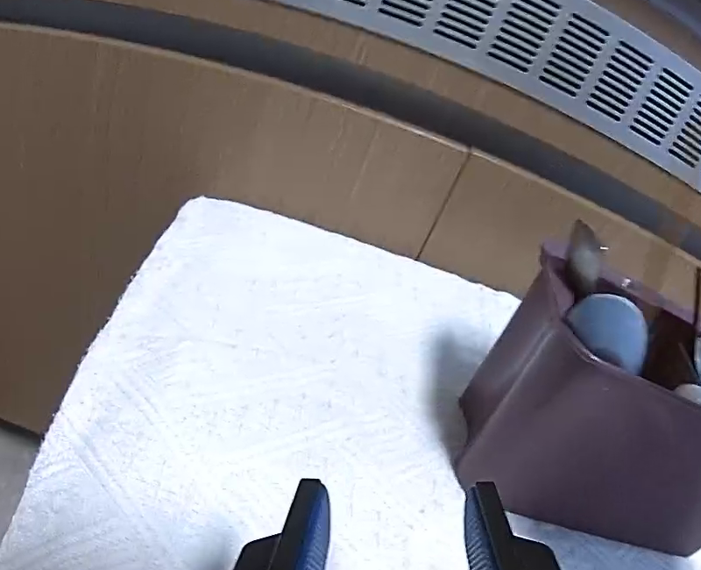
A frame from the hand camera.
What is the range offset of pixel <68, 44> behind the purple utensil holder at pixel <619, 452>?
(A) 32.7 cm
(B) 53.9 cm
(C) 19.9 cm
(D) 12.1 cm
(D)
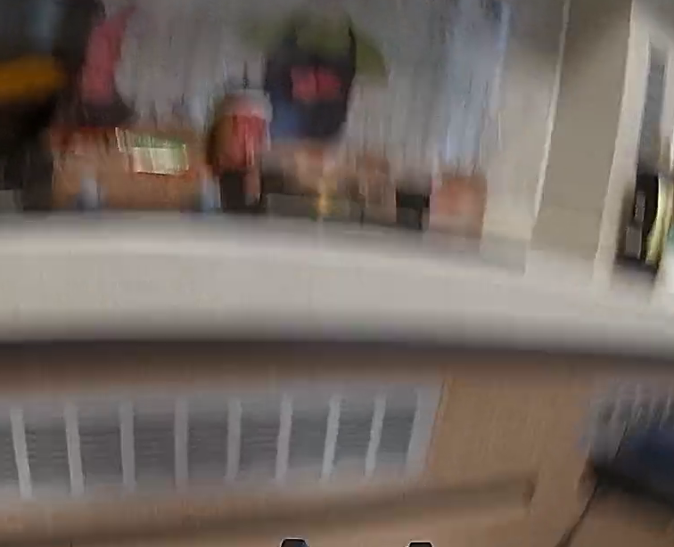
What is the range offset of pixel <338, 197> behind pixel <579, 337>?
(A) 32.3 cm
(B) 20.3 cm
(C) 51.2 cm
(B)
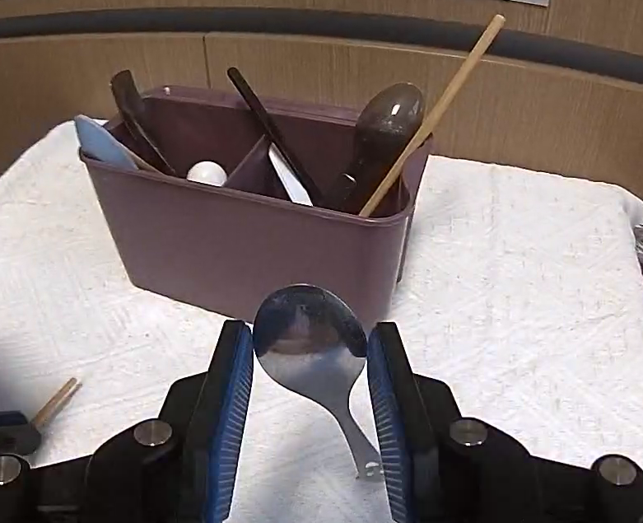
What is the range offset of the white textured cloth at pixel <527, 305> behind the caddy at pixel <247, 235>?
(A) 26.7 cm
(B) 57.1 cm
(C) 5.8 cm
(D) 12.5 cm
(C)
